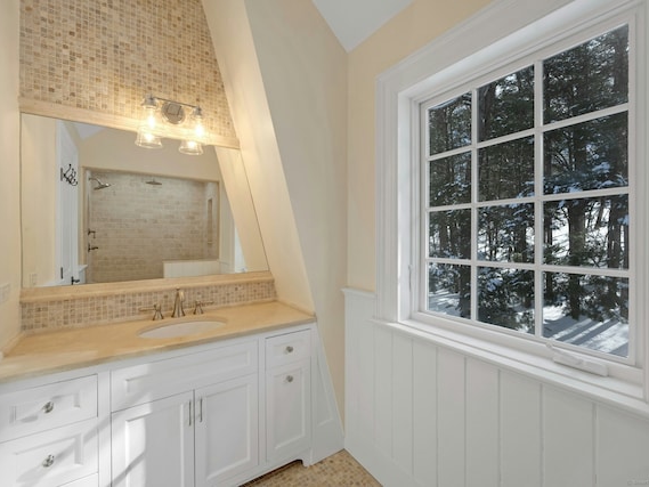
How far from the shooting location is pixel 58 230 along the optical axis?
167cm

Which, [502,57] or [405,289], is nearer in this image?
[502,57]

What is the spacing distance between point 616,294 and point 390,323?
89cm

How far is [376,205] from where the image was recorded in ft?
5.58

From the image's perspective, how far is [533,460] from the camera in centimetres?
109

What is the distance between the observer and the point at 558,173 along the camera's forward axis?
1.14 m

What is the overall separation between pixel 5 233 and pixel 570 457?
2.26 meters

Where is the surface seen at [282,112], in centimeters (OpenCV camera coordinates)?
(-22, -69, 168)

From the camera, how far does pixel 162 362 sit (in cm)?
141

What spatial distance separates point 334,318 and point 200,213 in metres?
1.11

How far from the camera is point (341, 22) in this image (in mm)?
1759

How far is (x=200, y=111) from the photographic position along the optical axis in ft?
6.39

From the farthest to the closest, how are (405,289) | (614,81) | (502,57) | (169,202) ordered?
(169,202), (405,289), (502,57), (614,81)

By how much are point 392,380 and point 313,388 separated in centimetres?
51

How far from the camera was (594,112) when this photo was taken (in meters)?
1.04

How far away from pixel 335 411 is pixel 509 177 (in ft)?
5.34

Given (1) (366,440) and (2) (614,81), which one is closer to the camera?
(2) (614,81)

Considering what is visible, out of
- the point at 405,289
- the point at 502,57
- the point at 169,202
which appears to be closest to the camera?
the point at 502,57

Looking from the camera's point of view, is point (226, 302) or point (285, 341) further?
point (226, 302)

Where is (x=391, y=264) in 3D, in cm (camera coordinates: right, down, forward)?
(35, 11, 163)

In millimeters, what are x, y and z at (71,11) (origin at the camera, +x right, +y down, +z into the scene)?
(-1319, -1206, 1670)

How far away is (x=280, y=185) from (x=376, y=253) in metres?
0.66

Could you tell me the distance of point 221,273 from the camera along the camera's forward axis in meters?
2.12
